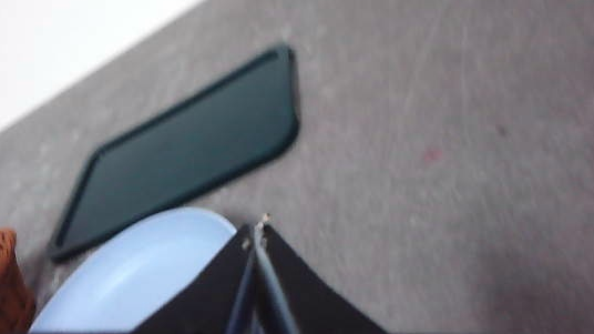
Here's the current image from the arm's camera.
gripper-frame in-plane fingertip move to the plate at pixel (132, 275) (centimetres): 9.2 to the left, 15.6 down
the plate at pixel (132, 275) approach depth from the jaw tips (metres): 0.206
